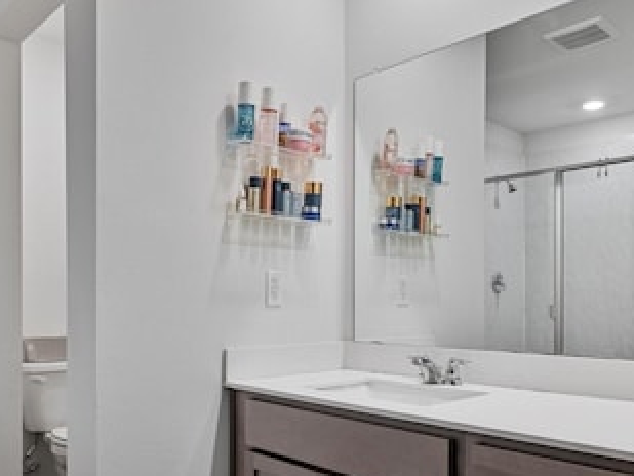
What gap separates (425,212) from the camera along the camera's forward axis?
225 cm

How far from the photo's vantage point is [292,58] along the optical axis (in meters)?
2.35

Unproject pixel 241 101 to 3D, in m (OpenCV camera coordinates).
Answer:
(-0.26, -0.45, 2.12)

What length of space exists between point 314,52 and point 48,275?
2.04 m

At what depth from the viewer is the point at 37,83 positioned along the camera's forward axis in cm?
350

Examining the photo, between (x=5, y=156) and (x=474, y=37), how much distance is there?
6.20ft

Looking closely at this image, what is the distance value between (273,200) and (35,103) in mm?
2049

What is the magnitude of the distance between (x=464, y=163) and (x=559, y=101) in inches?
13.5

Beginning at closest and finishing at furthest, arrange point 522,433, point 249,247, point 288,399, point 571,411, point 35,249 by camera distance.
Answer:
point 522,433
point 571,411
point 288,399
point 249,247
point 35,249

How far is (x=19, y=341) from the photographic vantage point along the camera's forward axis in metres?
2.53

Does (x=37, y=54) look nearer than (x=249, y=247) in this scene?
No

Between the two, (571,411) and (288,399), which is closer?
(571,411)

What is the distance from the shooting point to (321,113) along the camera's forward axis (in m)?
2.38

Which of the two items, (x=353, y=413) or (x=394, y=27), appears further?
(x=394, y=27)

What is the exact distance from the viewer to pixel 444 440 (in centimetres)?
138

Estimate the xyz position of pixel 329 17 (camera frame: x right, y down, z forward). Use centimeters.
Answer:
(4, -84, 251)

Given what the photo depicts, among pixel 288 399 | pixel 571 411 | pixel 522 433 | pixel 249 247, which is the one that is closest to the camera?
pixel 522 433

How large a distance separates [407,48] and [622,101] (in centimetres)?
80

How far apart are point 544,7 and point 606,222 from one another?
67 cm

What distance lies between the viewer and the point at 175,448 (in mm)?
1838

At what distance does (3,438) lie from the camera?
8.00 feet

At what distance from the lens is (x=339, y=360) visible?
2385mm

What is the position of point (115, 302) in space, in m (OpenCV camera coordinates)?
(-0.58, 0.19, 1.75)
